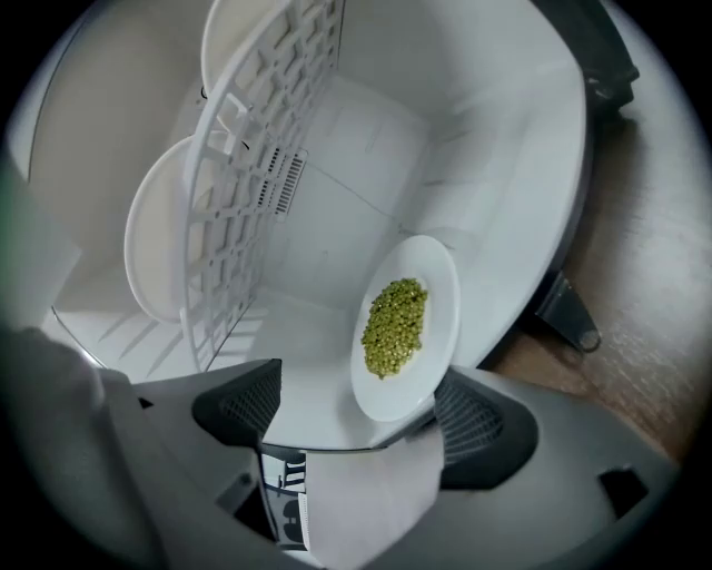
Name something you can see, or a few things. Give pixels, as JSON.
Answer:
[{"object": "white wire shelf", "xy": [263, 167]}]

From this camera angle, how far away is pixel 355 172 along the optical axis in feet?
0.675

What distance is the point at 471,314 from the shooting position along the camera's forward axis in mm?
95

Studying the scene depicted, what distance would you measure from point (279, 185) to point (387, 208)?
150 millimetres

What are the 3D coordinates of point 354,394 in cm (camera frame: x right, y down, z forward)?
(-0.2, 12.7, 17.0)

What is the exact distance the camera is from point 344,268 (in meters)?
0.266

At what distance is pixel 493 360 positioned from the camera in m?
0.085

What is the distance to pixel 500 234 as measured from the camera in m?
0.086

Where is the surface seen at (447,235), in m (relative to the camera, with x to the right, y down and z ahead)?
(0.079, -0.041, 0.132)

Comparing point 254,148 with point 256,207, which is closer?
point 254,148

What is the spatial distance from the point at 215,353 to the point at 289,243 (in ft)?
0.568

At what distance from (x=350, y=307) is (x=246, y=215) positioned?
0.209m

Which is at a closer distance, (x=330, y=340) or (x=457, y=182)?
(x=457, y=182)

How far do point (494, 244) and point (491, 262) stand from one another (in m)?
0.012

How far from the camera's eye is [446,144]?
0.496ft

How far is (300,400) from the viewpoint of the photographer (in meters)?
0.143

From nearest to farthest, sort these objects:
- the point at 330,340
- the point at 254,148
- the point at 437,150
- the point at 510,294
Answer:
the point at 510,294, the point at 254,148, the point at 437,150, the point at 330,340

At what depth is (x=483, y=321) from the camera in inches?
3.39
